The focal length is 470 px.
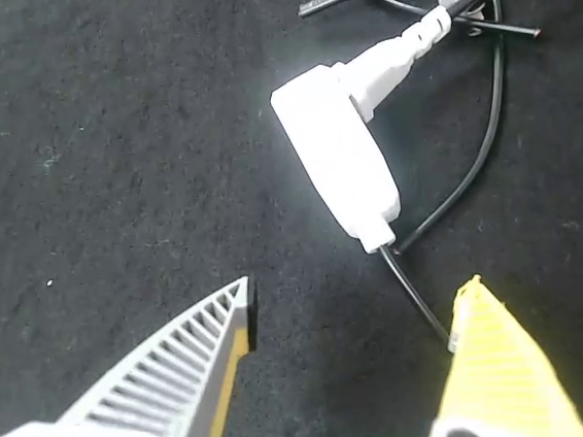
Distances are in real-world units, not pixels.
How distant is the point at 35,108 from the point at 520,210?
0.193 meters

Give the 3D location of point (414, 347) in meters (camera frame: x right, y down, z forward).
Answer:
(0.037, 0.039, 0.143)

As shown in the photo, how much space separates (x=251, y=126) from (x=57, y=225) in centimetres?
8.6

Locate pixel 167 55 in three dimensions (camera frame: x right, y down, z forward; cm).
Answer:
(-5.1, -6.7, 19.1)

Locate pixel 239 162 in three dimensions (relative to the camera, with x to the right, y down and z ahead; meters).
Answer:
(-0.019, -0.021, 0.172)

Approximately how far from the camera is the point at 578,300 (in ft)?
0.452

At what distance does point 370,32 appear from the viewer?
0.174 meters

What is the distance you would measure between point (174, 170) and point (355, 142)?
7.5 cm

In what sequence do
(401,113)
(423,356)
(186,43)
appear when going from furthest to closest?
(186,43) > (401,113) > (423,356)

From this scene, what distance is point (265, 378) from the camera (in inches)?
5.91

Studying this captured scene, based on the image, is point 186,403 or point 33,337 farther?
point 33,337

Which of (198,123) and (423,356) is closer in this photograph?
(423,356)

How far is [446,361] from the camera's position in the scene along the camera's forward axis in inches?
5.53

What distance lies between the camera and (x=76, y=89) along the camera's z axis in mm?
197

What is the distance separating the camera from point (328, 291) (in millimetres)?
153

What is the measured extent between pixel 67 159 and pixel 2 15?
9.0cm

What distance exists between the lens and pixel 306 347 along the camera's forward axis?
15.0 centimetres

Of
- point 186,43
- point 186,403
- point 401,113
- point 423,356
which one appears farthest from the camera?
point 186,43

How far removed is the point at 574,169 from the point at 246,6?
133mm

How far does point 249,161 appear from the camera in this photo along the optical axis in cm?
17.1

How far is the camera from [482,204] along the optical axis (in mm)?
150

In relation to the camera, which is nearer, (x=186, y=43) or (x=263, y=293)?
(x=263, y=293)

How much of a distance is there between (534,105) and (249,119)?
96 mm
